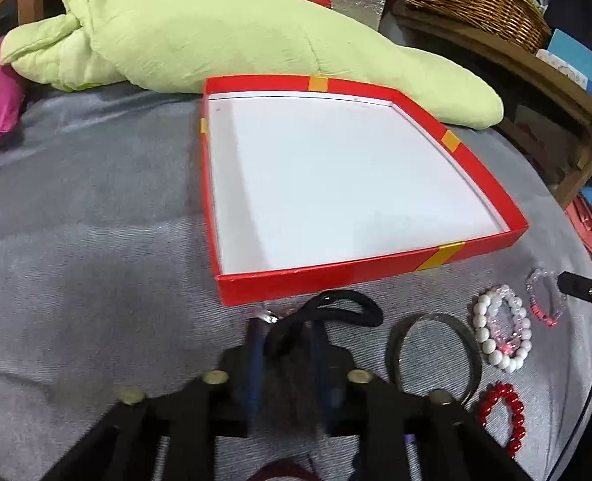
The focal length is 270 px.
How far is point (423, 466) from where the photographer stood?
50 millimetres

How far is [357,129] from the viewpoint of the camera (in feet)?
0.889

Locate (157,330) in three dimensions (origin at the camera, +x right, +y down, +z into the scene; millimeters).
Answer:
(-70, 45, 120)

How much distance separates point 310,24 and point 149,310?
1.161ft

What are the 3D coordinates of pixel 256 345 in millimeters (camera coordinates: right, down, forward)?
(-14, 39, 93)

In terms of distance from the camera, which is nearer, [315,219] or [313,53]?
[315,219]

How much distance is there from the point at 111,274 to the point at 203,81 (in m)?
0.258

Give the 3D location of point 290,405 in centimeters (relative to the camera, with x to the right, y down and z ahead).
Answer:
(-0.2, 7.5, 10.7)

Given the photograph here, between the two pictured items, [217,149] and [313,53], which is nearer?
[217,149]

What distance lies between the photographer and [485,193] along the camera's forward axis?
232mm

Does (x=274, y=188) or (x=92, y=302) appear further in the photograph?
(x=274, y=188)

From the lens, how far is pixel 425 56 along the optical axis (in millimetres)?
366

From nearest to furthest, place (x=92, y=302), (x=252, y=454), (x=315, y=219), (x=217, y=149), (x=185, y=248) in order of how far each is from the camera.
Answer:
(x=252, y=454) → (x=92, y=302) → (x=185, y=248) → (x=315, y=219) → (x=217, y=149)

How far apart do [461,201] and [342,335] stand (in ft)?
0.599

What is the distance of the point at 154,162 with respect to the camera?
0.675 ft

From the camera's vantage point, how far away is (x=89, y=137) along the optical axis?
23.6 cm

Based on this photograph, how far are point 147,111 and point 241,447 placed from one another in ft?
1.163

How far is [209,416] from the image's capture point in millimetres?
59

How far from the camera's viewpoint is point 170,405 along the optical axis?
0.061 metres

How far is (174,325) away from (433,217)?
19.9cm

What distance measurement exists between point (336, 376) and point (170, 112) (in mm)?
320

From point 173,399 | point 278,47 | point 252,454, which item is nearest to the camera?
point 173,399

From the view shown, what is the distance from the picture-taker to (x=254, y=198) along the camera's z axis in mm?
185
